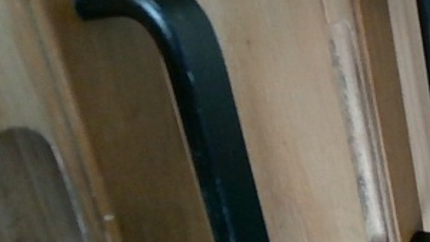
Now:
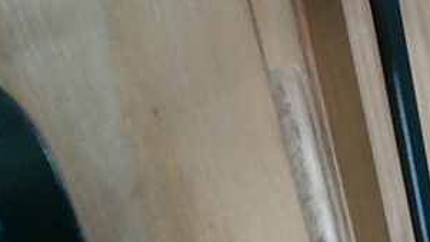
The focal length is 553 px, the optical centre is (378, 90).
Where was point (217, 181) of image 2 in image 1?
[289, 106]
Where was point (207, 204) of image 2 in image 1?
[282, 124]
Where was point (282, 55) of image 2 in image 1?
[336, 11]
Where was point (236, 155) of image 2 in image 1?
[302, 88]
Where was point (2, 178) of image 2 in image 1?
[193, 47]
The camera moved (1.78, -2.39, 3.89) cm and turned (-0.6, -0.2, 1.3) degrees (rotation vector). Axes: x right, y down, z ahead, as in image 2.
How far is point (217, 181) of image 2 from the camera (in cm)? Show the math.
In image 1: (289, 106)
Lens distortion: small
With the camera's turn undone = (289, 106) rotated by (0.6, 0.2, -1.3) degrees = (291, 102)
Disparity in y = 102 - 181 = -79 px
Pixels from centre = 102 - 90 = 12 px
Depth = (focal length * move down - pixels from centre * move ahead) / disparity = (553 * (-2.39) - 12 * 3.89) / (-79) = (-1321.67 - 46.68) / (-79) = -1368.35 / (-79) = 17.3 cm
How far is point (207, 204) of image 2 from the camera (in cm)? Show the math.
In image 1: (282, 124)
Lens distortion: small
With the camera's turn undone = (282, 124) rotated by (0.6, 0.2, -1.3) degrees = (285, 120)
Disparity in y = 120 - 204 = -84 px
Pixels from centre = 120 - 90 = 30 px
Depth = (focal length * move down - pixels from centre * move ahead) / disparity = (553 * (-2.39) - 30 * 3.89) / (-84) = (-1321.67 - 116.7) / (-84) = -1438.37 / (-84) = 17.1 cm
